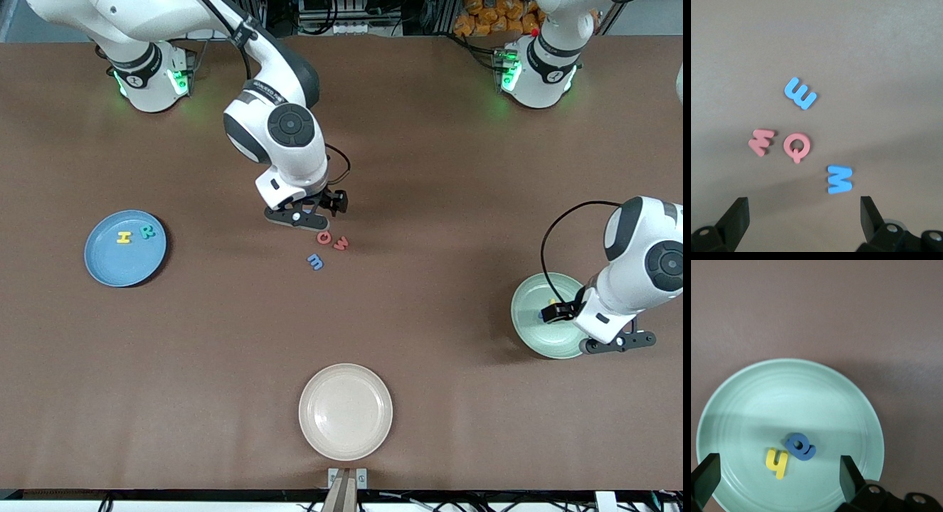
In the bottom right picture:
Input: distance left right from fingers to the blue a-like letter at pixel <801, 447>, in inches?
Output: 0.8 right
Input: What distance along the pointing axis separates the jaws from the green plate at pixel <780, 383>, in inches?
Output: 2.6
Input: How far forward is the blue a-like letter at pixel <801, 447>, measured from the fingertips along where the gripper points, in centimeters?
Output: 7.0
